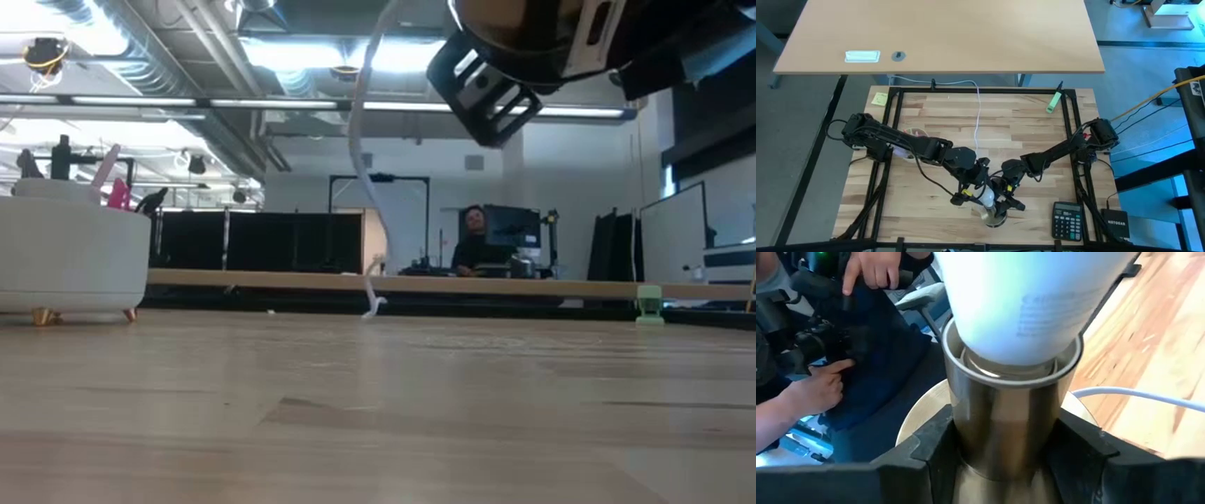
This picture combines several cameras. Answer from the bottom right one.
Operator: I'd like the distance from the camera to the bulb at [1030, 300]. Round it. Write numbers in words.
Robot: four centimetres
Operator: How far away from the viewer does the spot at [1059, 395] sit? Round it. Write numbers in words.
Robot: six centimetres
Operator: Between the spot at [1169, 334] and the bulb at [1030, 300], how far is it? Round it. Write numbers in words.
Robot: thirty-three centimetres
